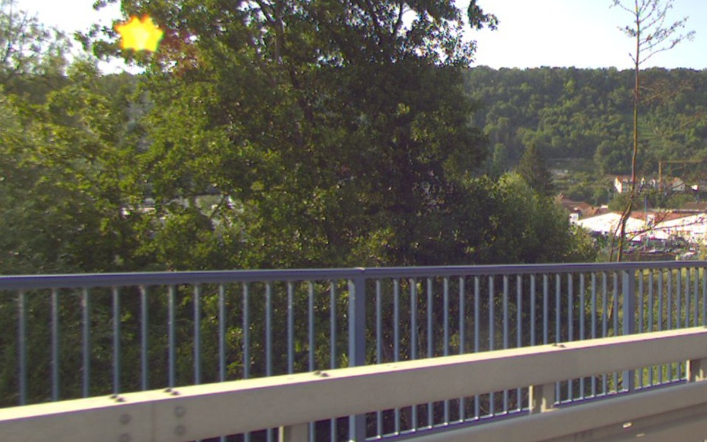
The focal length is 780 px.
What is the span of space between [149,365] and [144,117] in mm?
7662

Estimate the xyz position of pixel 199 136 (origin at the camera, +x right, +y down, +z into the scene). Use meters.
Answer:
(-2.39, -1.30, 13.03)

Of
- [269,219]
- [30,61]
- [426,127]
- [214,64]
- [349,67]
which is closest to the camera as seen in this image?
[269,219]

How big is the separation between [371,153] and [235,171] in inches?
204

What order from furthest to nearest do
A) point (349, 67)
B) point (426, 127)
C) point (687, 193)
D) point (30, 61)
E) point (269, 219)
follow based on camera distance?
1. point (30, 61)
2. point (687, 193)
3. point (349, 67)
4. point (426, 127)
5. point (269, 219)

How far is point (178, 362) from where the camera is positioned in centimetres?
1349

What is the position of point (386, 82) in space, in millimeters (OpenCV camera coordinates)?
(805, -3048, 18106)

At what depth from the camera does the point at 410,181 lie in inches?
764

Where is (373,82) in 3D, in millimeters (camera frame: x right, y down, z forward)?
(498, -2994, 17729)

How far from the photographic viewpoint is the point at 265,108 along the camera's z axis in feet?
49.7

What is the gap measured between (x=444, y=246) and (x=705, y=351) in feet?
62.8

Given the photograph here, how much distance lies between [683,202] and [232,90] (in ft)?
39.9

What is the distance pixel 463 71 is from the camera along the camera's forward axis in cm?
1855

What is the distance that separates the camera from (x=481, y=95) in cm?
1674

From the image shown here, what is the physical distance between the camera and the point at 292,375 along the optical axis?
1432 cm

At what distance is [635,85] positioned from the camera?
20.4m

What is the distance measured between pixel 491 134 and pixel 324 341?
229 inches

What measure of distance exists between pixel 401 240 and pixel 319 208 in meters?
2.84

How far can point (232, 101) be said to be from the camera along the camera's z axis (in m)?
14.7

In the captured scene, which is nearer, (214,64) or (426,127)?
(214,64)

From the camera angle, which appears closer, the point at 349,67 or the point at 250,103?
the point at 250,103

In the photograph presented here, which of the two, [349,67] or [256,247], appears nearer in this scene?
[256,247]

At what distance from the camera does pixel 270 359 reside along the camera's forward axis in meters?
14.7
